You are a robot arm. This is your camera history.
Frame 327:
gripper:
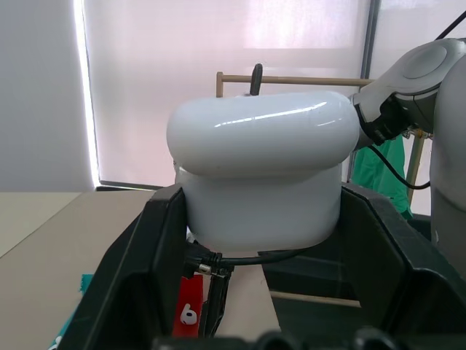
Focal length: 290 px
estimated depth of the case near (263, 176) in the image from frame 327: 8.1 centimetres
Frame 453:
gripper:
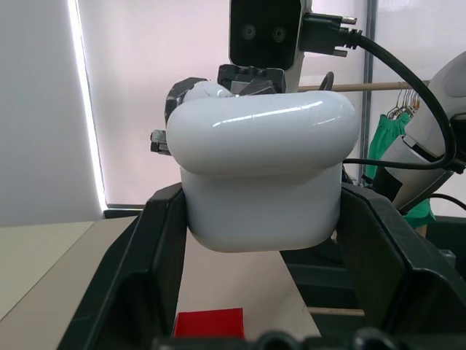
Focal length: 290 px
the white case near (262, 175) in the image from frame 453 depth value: 8.3 centimetres
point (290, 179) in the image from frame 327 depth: 8.3 centimetres
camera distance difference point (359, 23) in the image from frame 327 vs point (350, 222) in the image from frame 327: 87.7 centimetres
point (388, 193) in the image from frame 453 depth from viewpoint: 32.9 centimetres
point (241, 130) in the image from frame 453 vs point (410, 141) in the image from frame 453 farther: point (410, 141) in the image from frame 453
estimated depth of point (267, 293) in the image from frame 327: 35.5 centimetres
